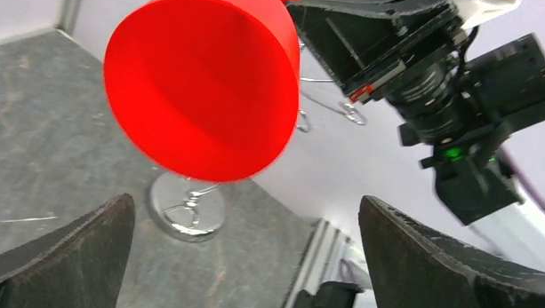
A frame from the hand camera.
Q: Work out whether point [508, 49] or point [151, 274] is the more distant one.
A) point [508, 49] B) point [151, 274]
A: B)
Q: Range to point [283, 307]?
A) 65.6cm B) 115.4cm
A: A)
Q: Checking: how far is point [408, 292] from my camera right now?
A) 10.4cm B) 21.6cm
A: A)
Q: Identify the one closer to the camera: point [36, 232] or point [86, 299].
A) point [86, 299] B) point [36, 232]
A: A)
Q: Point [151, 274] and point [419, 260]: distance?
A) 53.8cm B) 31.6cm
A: A)
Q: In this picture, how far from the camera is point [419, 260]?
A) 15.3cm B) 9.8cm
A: B)
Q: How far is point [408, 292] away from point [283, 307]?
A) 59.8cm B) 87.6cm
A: A)
